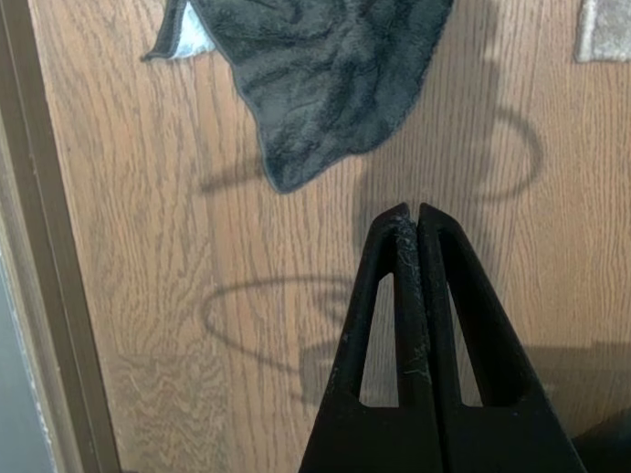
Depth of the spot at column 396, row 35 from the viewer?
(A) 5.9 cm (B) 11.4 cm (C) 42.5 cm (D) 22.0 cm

C

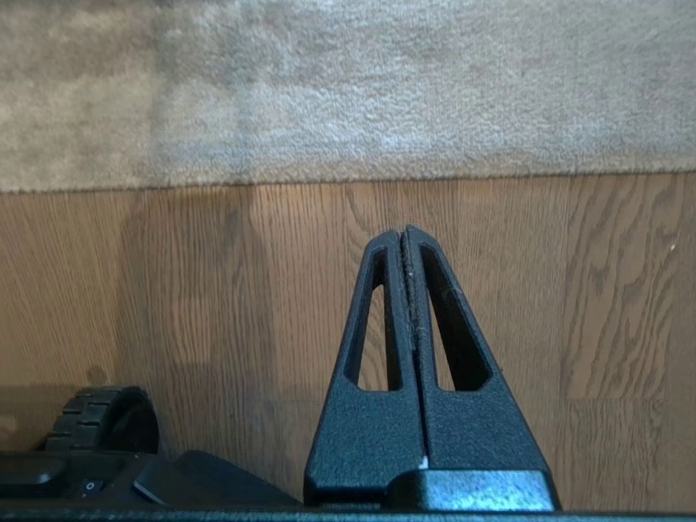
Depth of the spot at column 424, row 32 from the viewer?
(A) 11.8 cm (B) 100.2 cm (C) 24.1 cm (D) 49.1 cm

D

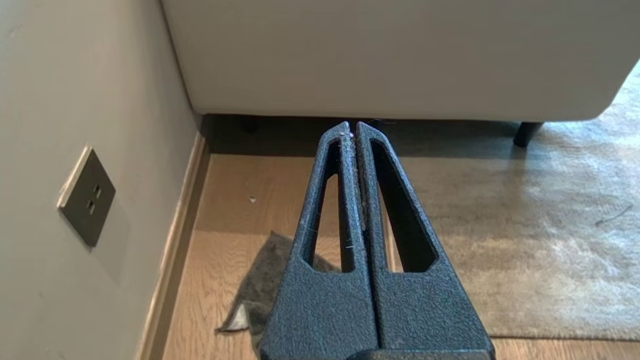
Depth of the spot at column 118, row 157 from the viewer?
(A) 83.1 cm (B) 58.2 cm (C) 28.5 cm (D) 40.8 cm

B

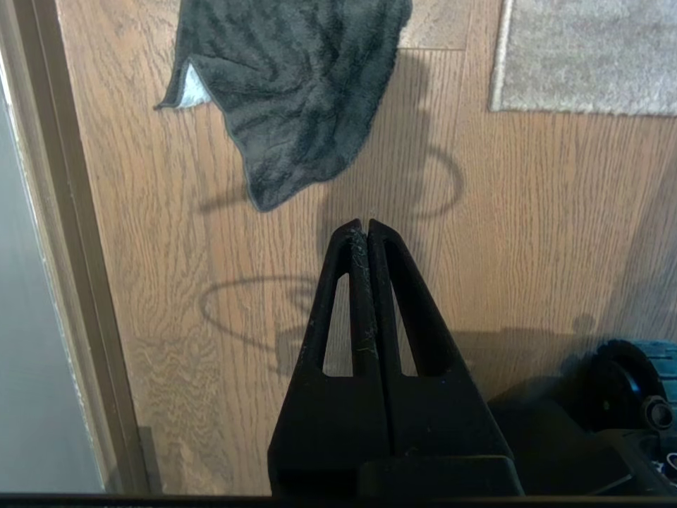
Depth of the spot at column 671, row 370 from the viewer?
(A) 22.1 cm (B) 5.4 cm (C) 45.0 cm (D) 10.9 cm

C

